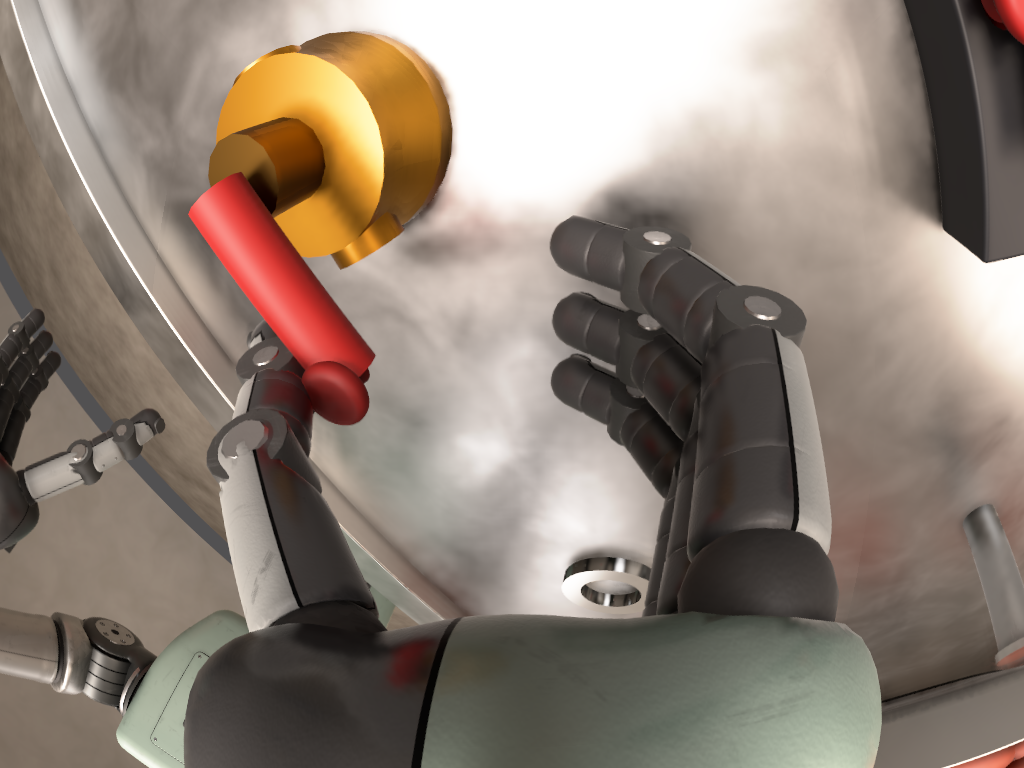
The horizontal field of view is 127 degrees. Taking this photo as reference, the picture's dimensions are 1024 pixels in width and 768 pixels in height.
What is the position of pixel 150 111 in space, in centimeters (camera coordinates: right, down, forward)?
(-17.9, -13.5, 15.1)

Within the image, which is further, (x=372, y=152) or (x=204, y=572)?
(x=204, y=572)

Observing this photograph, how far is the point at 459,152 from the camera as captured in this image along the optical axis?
0.474 feet

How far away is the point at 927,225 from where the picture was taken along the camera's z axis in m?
0.11

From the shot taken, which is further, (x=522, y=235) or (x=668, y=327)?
(x=522, y=235)

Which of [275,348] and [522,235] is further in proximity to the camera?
[522,235]

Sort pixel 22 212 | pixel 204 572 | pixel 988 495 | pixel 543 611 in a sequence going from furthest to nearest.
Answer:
pixel 204 572, pixel 22 212, pixel 543 611, pixel 988 495

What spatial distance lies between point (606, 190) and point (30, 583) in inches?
172.81

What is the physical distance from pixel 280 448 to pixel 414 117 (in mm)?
101

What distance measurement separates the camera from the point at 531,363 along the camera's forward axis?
0.19 meters

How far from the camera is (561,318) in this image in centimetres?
12.5

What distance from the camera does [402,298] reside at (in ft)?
0.62

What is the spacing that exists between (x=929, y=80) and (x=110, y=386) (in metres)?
3.46

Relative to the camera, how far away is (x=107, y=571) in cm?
254.9

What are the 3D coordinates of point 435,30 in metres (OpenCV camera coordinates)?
(-0.025, -0.114, 0.118)

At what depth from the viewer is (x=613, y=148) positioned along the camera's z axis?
132mm

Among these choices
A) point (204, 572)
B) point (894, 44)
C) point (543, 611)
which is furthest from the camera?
point (204, 572)

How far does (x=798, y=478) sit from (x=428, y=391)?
7.46 inches

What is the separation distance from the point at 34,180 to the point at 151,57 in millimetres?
2689

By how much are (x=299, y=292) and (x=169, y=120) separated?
0.16 m

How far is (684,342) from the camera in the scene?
87mm

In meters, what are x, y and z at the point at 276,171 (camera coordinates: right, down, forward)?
(-0.060, -0.054, 0.099)

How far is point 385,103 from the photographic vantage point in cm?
11.1
